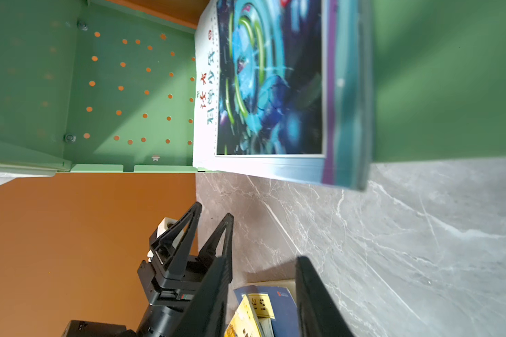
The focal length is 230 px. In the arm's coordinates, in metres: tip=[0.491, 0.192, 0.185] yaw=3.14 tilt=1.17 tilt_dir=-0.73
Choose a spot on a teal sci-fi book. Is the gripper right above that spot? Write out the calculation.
Teal sci-fi book: at (270, 61)
Where the gripper would land: (448, 227)
Offset right in the image ~ -0.039 m
Offset up in the image ~ 0.112 m
Image right, in the arm's axes = (cos(yaw), sin(yaw)) = (cos(3.14), sin(3.14)) = (-1.000, 0.002)
Image up, in the arm's axes = (-sin(yaw), cos(yaw)) = (-0.002, -1.000)
Move = offset right * image right + offset up * image up = -0.039 * (-1.000, 0.002) + 0.112 * (-0.002, -1.000) = (0.039, -0.112) m
Goal = tip + move = (0.491, 0.192) + (0.039, -0.112) = (0.530, 0.080) m
Length of the move = sqrt(0.039**2 + (-0.112)**2) = 0.119 m
Lined up (within 0.02 m)? 0.119 >= 0.02, so no
